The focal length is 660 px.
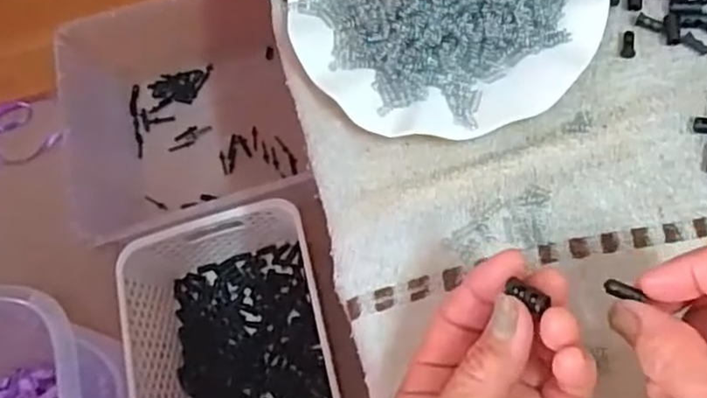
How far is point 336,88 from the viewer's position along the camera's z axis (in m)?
0.37

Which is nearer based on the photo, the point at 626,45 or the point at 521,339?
the point at 521,339

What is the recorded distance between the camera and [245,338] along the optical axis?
0.85m

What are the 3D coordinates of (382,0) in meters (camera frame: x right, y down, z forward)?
(0.017, -0.115, 0.370)

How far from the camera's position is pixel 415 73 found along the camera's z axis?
36.8 cm

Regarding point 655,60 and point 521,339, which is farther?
point 655,60

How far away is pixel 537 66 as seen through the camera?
1.177 feet

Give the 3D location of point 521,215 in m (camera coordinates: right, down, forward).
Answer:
(0.091, 0.009, 0.349)

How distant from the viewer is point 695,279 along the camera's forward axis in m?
0.24

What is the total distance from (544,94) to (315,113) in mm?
131

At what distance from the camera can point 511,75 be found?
14.30 inches

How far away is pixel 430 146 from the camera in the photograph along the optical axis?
371mm

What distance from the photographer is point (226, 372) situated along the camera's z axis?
2.740 feet

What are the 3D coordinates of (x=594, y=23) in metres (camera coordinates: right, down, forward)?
(0.139, -0.101, 0.354)

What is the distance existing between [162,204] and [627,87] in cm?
69.0

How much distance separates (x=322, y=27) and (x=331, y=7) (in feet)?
0.05

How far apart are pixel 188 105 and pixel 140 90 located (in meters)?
0.07

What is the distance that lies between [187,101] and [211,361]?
0.36 metres

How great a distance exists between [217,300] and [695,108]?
0.66m

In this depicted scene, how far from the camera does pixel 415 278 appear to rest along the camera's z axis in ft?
1.15
